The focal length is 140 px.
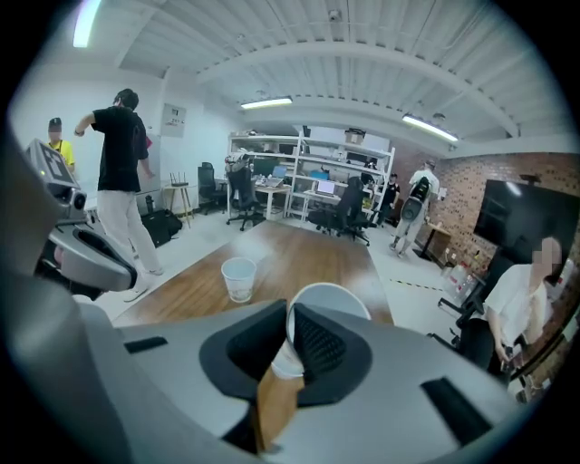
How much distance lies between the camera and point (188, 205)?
88.51 inches

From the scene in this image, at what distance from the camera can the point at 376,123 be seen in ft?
7.753

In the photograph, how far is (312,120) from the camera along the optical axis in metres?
2.790

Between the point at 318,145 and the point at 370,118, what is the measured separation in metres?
1.427

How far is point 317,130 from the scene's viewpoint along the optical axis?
449.7cm

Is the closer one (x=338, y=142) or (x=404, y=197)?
(x=338, y=142)

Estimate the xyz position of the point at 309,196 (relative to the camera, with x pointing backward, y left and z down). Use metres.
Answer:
(-2.642, -0.401, -0.661)

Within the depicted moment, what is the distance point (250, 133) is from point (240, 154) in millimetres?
1771

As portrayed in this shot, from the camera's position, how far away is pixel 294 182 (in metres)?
3.165

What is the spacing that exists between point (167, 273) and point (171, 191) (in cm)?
155.7

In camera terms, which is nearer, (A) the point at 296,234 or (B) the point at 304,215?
(A) the point at 296,234

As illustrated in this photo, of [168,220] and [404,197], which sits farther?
[404,197]

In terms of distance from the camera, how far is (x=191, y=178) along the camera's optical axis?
2379mm

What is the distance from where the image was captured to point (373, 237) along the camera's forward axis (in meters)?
2.886

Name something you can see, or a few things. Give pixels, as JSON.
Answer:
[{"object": "paper cup", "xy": [328, 304]}]

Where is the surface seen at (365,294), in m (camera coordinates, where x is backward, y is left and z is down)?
(-0.362, -0.233, 0.197)

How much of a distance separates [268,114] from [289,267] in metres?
4.152

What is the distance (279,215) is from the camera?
2968 millimetres
